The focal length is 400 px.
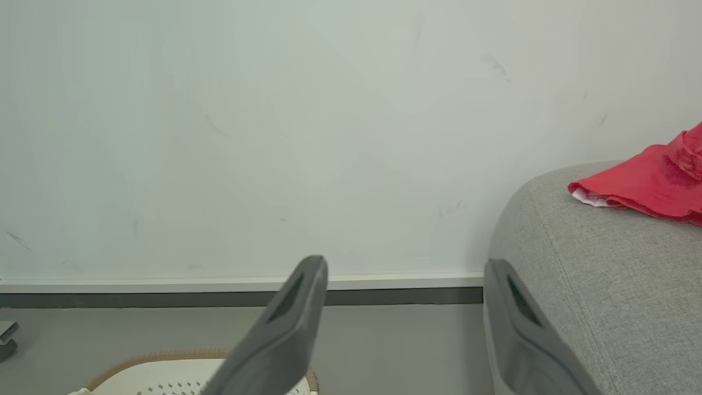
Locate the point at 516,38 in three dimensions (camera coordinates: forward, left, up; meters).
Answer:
(0.534, -0.220, 0.215)

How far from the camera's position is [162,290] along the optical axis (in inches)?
33.16

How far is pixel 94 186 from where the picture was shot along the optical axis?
0.76 m

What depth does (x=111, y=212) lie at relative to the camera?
784 mm

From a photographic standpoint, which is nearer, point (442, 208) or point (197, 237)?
point (442, 208)

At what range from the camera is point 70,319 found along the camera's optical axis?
882 millimetres

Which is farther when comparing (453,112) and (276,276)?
(276,276)

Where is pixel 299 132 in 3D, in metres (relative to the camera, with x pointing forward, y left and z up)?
(0.652, 0.079, 0.099)

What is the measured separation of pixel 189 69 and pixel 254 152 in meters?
0.14

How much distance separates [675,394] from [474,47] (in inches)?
18.92

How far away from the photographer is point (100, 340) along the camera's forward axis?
0.81m

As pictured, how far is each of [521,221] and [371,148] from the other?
289mm

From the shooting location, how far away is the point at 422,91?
588mm

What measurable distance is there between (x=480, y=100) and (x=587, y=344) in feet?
1.36

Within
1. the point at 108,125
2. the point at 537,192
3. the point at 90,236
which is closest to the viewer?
the point at 537,192

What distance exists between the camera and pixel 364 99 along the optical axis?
1.999 ft

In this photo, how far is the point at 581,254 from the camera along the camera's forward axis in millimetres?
314

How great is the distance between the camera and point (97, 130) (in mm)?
710

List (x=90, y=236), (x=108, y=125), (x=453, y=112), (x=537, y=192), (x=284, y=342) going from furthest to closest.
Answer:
(x=90, y=236) → (x=108, y=125) → (x=453, y=112) → (x=537, y=192) → (x=284, y=342)

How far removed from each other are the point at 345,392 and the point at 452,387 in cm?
17.1

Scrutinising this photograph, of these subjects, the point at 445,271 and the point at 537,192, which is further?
the point at 445,271

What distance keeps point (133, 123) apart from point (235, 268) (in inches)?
11.83

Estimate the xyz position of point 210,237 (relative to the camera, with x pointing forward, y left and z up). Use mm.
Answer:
(775, 259, -76)
